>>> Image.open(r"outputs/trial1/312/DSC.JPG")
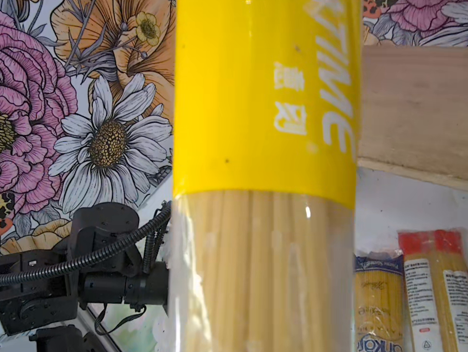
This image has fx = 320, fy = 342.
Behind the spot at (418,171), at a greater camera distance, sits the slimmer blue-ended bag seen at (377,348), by 6.6 centimetres.
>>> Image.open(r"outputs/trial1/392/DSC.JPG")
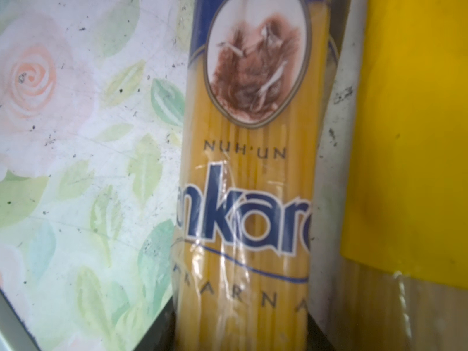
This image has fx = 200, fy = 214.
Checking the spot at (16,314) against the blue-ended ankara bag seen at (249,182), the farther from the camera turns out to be the spot at (16,314).
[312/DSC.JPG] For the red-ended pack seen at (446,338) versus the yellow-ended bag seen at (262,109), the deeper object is the red-ended pack.
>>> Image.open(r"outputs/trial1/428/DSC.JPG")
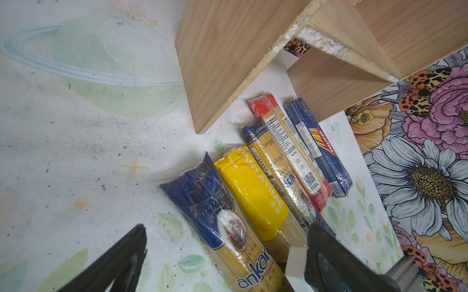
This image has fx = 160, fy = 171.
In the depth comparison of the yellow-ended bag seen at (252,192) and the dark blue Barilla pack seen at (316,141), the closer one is the yellow-ended bag.
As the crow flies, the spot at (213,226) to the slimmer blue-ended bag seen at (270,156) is 16.5 centimetres.
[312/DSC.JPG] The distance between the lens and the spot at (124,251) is 39.6 centimetres.
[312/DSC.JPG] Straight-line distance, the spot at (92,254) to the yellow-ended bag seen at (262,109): 34.8 centimetres.
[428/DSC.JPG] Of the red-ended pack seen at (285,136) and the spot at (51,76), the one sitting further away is the red-ended pack seen at (285,136).
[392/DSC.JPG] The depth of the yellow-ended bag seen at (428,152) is 7.3 centimetres.
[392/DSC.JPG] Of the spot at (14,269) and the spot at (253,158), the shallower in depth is the spot at (253,158).
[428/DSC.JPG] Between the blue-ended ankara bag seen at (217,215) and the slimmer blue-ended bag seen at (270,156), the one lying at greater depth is the slimmer blue-ended bag.
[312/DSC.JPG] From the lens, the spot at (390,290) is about 42.6 centimetres away.
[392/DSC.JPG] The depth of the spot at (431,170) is 7.1 centimetres.
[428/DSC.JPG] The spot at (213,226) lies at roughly 22.3 centimetres from the camera.
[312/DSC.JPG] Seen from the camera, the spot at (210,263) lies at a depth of 6.5 centimetres.
